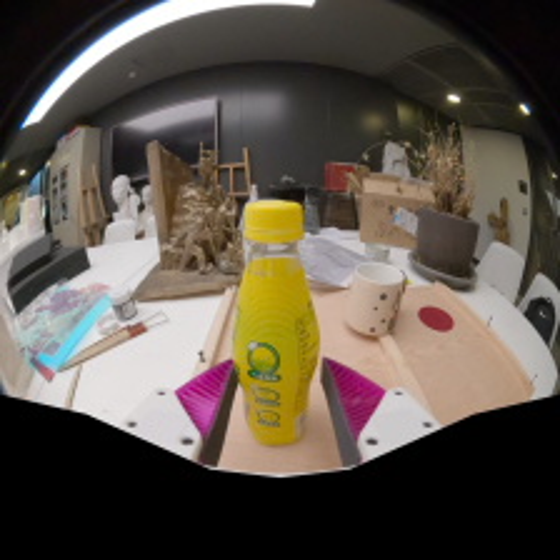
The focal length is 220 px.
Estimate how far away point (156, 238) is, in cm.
103.6
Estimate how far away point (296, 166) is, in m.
2.236
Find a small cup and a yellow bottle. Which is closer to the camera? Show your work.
Small cup: at (378, 288), depth ≈ 29.0 cm
Yellow bottle: at (276, 331), depth ≈ 11.8 cm
Compare the depths: 11.8 < 29.0
Closer to the camera: yellow bottle
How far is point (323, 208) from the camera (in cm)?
213.5
